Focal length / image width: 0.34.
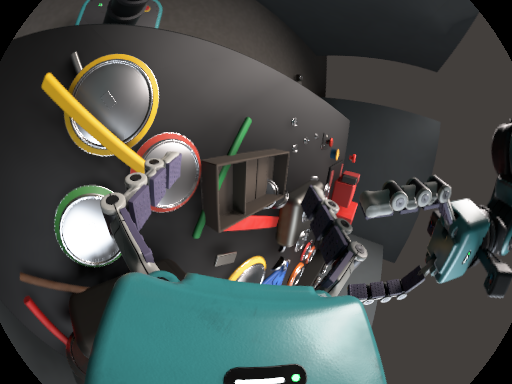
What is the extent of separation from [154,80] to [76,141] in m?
0.147

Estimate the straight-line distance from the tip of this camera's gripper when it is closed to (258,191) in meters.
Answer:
0.407

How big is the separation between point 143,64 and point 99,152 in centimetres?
14.4

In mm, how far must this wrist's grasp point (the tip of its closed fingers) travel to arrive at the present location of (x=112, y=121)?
210

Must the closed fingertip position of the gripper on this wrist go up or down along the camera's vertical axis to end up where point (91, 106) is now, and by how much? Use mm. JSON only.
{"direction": "up", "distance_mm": 103}

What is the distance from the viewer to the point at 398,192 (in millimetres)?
93

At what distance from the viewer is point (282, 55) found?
67.38 inches

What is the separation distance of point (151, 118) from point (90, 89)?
0.365 ft

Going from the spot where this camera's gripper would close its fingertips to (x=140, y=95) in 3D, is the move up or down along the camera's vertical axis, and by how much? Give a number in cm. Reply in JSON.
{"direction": "up", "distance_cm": 12.8}

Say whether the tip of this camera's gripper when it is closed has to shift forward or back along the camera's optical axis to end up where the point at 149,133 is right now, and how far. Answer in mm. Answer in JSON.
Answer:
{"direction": "forward", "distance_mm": 103}

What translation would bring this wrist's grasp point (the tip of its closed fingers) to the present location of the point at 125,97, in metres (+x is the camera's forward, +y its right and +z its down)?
(0.018, -0.173, -0.121)

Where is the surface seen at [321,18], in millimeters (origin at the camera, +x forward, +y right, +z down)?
(1241, 802, -2124)

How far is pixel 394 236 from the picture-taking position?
2300 millimetres

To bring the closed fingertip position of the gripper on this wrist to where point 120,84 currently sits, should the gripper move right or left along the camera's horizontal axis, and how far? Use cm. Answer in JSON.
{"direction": "left", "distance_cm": 17.7}

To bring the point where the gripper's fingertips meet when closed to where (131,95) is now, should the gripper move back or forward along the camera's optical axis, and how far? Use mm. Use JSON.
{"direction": "forward", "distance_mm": 24}

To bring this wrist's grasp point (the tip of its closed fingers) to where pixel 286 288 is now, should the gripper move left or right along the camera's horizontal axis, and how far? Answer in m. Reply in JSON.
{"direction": "right", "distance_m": 0.019}

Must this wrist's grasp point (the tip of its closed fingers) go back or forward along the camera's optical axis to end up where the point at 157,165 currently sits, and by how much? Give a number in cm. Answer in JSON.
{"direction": "back", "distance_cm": 4.4}

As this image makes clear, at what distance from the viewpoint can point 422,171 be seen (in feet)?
5.875

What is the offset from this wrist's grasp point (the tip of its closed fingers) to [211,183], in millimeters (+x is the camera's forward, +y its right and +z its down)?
(198, -82, -7)

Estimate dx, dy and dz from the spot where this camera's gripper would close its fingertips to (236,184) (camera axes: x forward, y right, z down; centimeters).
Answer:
(29.4, -4.1, -0.9)
